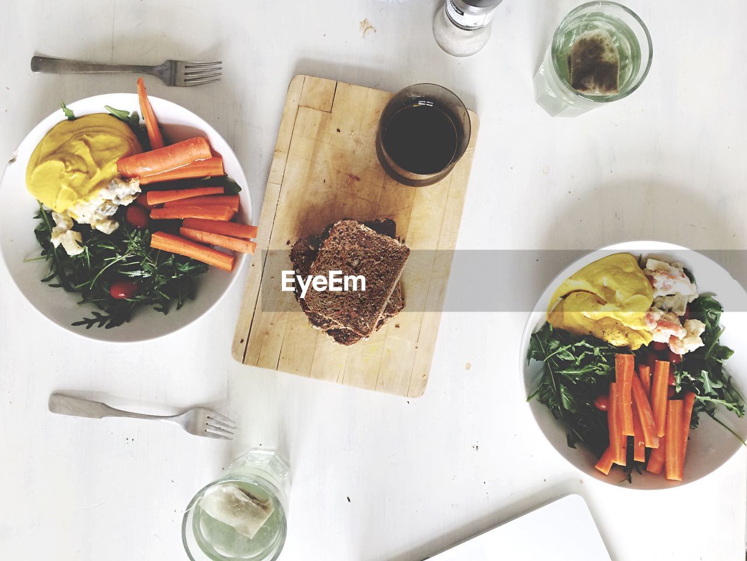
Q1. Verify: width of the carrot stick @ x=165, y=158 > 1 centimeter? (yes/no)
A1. Yes

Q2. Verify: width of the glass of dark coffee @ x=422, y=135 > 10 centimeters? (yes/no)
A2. No

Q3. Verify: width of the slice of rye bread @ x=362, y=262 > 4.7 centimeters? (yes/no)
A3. Yes

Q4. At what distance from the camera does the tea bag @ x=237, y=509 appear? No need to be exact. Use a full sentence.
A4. The camera's distance to the tea bag @ x=237, y=509 comes out to 57 centimeters.

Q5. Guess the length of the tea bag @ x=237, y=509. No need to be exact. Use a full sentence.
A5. The physical length of the tea bag @ x=237, y=509 comes to roughly 6 centimeters.

